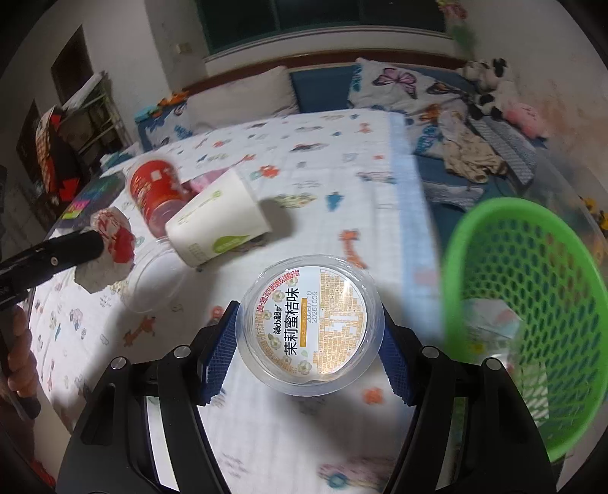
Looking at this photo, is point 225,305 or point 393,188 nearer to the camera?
point 225,305

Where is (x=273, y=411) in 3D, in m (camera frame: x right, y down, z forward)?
(-0.021, 0.107, 0.122)

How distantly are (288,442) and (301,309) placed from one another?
91 mm

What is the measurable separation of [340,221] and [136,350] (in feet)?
0.771

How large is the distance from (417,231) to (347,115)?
1.165 ft

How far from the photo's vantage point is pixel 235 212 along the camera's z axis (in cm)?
18.5

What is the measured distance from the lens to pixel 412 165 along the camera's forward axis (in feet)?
0.888

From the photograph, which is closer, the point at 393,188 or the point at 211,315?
the point at 211,315

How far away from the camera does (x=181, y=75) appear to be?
4.049 feet

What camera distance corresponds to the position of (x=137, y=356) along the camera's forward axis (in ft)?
0.512

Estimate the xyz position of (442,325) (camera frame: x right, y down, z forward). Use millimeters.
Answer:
(94, 56, 136)

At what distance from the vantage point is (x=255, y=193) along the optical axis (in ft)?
0.930

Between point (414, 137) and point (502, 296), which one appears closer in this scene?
point (502, 296)

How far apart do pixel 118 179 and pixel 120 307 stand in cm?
41.6

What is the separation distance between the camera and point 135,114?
1.258 meters

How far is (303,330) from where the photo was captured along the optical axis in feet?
0.341

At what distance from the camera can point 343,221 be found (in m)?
0.224

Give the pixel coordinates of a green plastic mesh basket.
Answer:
(532, 304)

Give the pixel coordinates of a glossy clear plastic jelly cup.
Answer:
(310, 323)
